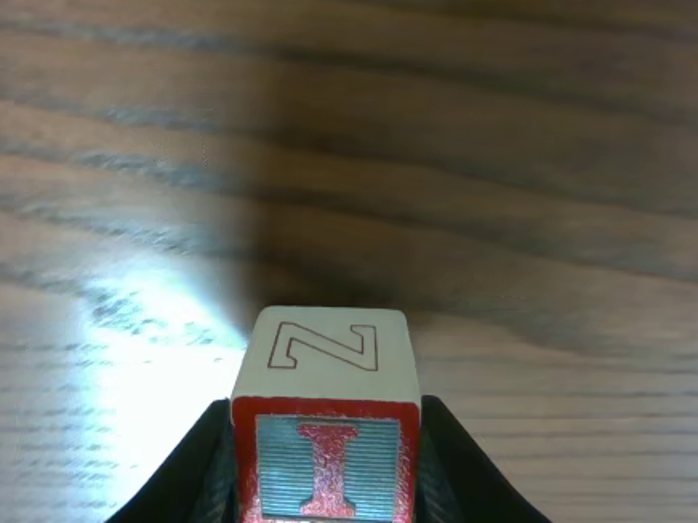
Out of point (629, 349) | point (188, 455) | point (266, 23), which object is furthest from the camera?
point (629, 349)

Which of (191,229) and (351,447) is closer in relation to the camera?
(351,447)

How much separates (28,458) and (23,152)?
7.1 centimetres

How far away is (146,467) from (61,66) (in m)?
0.090

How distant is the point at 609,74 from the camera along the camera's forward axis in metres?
0.106

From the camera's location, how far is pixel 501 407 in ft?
0.408

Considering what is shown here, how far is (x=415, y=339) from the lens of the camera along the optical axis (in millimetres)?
117

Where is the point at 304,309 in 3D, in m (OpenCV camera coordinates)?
(-0.009, 0.010, 0.107)

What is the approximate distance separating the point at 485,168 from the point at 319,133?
3.5cm

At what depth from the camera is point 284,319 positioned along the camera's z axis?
103 millimetres

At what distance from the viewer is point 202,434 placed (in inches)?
3.12

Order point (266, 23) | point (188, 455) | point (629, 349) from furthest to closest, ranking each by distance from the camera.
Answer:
point (629, 349)
point (266, 23)
point (188, 455)

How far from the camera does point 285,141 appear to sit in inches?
4.06

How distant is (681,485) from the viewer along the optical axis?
0.135 metres

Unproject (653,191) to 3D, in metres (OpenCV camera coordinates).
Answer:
(0.065, -0.015, 0.114)

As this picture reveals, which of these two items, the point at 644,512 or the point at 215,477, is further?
the point at 644,512

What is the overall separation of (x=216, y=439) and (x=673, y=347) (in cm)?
10.6

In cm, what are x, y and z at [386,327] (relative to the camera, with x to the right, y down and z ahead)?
(0.7, 1.3, 10.2)

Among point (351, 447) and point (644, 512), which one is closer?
point (351, 447)

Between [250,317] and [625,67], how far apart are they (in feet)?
0.303

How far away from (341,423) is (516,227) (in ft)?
0.191

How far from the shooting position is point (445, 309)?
0.382 feet

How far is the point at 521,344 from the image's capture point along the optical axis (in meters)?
0.120
